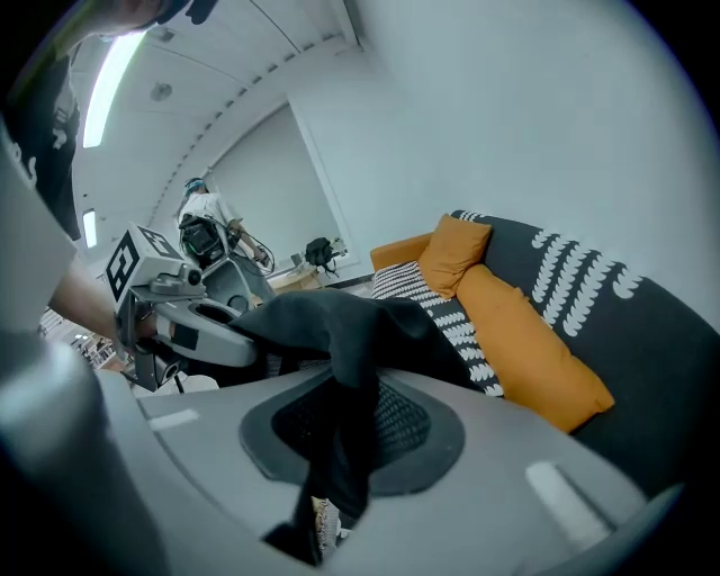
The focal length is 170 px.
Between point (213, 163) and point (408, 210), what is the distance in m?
3.66

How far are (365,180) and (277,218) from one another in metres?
1.58

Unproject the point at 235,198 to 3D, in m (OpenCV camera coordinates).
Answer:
(-2.192, -1.612, 2.570)

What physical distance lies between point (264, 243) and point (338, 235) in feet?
4.65

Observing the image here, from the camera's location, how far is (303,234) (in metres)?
2.66

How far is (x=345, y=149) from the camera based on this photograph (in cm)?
183.2

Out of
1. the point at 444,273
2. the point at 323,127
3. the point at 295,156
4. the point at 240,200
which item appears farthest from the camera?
the point at 240,200

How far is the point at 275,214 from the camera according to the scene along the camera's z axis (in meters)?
2.58

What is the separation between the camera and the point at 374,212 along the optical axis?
2.13 meters

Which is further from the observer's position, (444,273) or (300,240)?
(300,240)

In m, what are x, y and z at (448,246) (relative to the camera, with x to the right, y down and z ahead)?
(0.539, -0.229, 0.910)

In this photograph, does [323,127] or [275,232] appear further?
[275,232]

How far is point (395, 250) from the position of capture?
4.728ft

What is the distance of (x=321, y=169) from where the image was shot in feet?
6.60

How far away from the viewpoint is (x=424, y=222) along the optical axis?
2028 millimetres

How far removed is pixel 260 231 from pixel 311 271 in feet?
4.79

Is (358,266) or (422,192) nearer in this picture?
(422,192)

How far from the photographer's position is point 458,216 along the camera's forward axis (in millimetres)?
1012

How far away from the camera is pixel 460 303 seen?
768 millimetres

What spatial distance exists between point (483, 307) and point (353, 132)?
2.37 meters

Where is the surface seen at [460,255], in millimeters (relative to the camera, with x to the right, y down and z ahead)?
(536, -155, 785)

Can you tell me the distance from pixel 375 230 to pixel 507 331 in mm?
2053

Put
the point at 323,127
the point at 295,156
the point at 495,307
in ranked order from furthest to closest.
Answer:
1. the point at 295,156
2. the point at 323,127
3. the point at 495,307
